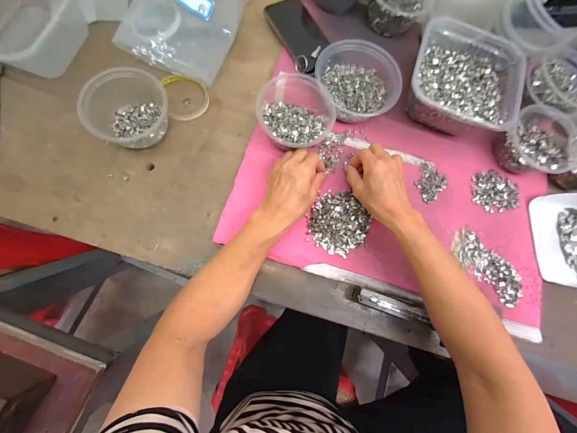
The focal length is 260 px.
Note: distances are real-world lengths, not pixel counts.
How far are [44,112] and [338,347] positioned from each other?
0.702 meters

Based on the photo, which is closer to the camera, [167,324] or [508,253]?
[167,324]

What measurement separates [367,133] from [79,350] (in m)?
0.574

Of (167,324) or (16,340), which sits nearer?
(167,324)

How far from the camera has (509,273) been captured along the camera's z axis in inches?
16.19

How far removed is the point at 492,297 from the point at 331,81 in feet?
1.405

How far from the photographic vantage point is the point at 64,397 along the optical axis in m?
0.361

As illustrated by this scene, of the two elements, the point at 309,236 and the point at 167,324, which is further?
the point at 309,236

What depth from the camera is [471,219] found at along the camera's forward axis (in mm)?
432

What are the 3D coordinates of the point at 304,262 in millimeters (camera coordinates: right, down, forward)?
(23, 69, 391)

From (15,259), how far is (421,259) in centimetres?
94.9

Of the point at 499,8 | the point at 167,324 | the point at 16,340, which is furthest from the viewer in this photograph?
the point at 499,8

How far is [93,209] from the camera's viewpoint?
38.3 centimetres

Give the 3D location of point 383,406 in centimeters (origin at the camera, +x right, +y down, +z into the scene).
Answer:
(21.8, 43.5, 59.2)

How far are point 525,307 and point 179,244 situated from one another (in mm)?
543

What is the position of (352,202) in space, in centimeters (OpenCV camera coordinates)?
(10.0, -2.2, 40.4)

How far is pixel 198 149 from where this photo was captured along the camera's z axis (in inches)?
16.65

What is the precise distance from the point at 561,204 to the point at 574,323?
0.650 feet

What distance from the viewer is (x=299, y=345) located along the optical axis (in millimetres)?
574

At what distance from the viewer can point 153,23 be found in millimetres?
424

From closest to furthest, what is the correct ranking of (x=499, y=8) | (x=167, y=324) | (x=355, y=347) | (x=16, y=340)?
1. (x=167, y=324)
2. (x=16, y=340)
3. (x=499, y=8)
4. (x=355, y=347)

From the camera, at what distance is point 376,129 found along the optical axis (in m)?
0.450

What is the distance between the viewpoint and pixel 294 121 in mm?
396
